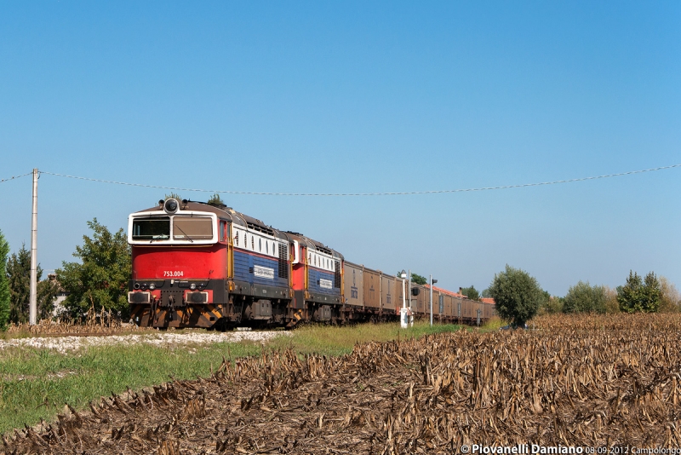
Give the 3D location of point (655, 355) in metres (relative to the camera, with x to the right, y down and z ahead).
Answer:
(4.98, 2.02, 11.88)

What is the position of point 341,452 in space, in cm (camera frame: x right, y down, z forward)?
(1, 187, 627)

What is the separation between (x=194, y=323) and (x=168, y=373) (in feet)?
35.1

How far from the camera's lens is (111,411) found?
919cm

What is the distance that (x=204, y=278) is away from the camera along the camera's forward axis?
23.7m

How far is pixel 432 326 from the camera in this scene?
115 ft

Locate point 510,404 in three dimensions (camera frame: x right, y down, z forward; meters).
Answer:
(1.67, 1.74, 7.39)

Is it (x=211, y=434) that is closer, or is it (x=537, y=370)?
(x=211, y=434)

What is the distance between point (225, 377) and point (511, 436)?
551 cm

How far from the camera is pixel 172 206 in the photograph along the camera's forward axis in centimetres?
2398

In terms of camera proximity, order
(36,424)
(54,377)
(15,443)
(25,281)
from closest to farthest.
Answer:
(15,443), (36,424), (54,377), (25,281)

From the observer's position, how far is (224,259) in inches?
941

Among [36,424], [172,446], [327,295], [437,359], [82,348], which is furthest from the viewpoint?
[327,295]

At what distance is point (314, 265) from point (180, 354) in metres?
17.5

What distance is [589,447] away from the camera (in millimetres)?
6102

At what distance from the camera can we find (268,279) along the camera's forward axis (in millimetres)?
28031

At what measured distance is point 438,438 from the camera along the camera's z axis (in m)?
6.44

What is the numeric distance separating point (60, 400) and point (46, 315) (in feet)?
182

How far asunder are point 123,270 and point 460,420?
4104 centimetres

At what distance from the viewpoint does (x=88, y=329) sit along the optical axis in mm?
26609

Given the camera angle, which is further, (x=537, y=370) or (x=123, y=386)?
(x=123, y=386)

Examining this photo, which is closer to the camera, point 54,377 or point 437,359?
point 437,359

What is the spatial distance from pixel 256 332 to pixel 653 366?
15248 millimetres
